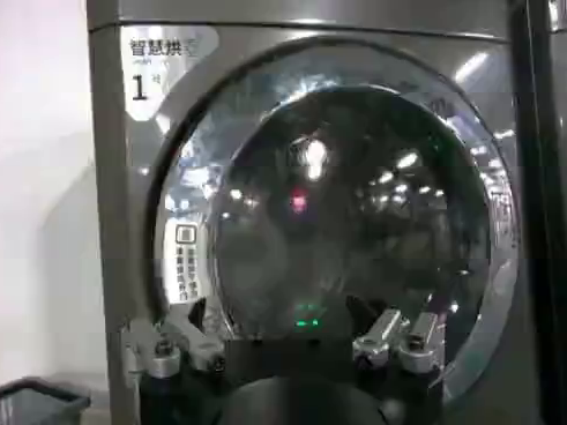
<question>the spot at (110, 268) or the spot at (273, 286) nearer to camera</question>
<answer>The spot at (110, 268).</answer>
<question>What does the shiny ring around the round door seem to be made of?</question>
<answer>It seems to be made of shiny metal or chrome-coated plastic.</answer>
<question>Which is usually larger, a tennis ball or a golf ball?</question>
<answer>A tennis ball</answer>
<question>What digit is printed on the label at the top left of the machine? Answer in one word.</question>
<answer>1</answer>
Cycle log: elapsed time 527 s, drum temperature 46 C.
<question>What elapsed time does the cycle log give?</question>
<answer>The elapsed time is 527 s.</answer>
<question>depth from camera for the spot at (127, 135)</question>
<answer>Roughly 19.3 inches.</answer>
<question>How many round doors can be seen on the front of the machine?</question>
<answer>There is one round door.</answer>
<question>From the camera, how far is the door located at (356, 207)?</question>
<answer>Roughly 23.8 inches.</answer>
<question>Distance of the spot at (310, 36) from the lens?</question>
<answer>Roughly 22.2 inches.</answer>
